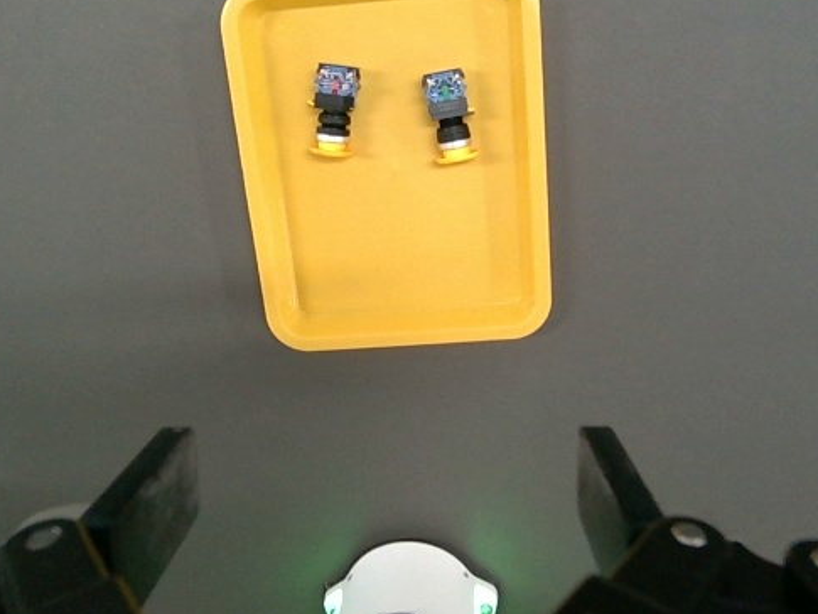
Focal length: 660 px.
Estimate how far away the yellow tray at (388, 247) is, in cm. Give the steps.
Real span ~ 26.5 cm
Edge pixels: (243, 167), (544, 145)
Span in pixels = sqrt((544 - 243)**2 + (167 - 145)**2) = 302 px
Distance from the camera = focal length * real span / span in pixels = 660 * 26.5 / 302 = 57.9 cm
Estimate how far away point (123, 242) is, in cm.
63.2
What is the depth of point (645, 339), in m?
0.630
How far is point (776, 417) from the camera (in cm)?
64.4
